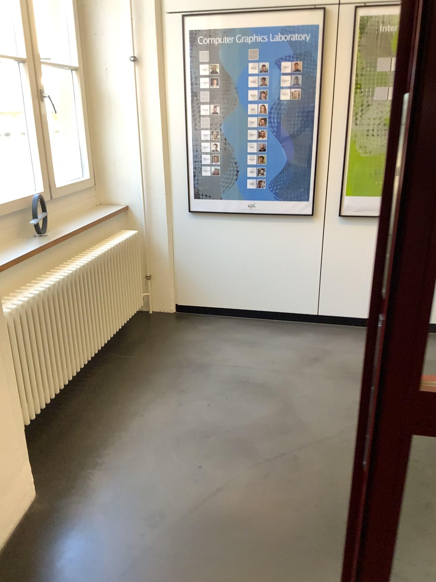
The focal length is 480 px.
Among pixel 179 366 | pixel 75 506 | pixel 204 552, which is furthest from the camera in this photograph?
pixel 179 366

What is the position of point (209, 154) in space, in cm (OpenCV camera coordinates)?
(-6, -93, 344)

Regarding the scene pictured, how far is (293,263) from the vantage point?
3.61 metres

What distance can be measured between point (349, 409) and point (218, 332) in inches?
48.1

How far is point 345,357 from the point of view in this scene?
3240mm

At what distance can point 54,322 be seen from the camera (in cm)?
248

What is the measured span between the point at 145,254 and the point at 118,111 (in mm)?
1069

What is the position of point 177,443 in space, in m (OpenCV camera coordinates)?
(-0.20, 0.79, 2.40)

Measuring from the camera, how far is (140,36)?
10.6 feet

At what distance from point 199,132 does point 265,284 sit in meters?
1.22

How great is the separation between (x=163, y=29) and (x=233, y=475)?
2.79m

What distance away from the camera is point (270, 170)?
3.39m

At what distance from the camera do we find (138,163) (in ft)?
11.7

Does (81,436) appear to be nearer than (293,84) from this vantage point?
Yes

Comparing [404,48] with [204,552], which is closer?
[404,48]

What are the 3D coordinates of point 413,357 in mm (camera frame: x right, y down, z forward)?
(326, 120, 803)

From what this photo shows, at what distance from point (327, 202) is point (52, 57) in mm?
2025

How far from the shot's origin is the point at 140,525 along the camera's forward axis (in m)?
1.91

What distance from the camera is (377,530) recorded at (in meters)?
0.97

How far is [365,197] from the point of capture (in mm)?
3322

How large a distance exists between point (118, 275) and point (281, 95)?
163 cm

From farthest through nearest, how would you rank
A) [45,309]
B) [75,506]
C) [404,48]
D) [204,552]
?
[45,309] → [75,506] → [204,552] → [404,48]
